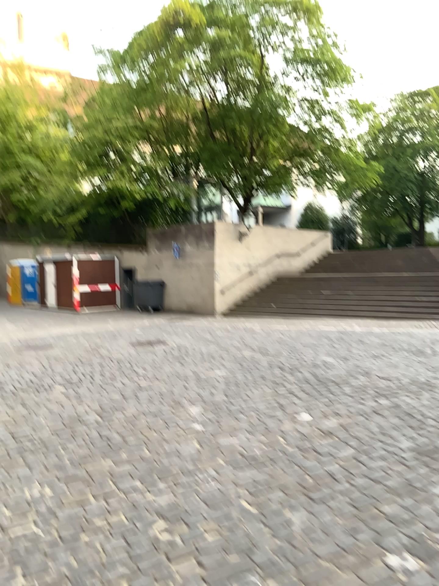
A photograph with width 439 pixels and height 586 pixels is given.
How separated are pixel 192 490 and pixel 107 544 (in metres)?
0.71

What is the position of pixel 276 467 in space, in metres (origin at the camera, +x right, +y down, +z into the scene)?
(0.40, 1.25, 3.47)

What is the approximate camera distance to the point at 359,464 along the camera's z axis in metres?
3.45

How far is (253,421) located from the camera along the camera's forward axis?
449 centimetres

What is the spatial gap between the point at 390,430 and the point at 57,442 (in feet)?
9.26

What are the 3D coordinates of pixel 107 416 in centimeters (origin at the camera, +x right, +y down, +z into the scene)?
(-110, 122, 478)

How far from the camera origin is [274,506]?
115 inches

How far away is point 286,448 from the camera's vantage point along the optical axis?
380 cm

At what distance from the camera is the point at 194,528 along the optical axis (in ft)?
8.82

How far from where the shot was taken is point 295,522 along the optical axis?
8.98 feet

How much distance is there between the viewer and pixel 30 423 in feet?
15.4

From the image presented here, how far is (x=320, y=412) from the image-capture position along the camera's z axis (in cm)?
471

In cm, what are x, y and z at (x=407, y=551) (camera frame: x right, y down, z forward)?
(92, 129, 242)

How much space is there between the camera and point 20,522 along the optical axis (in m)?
2.84
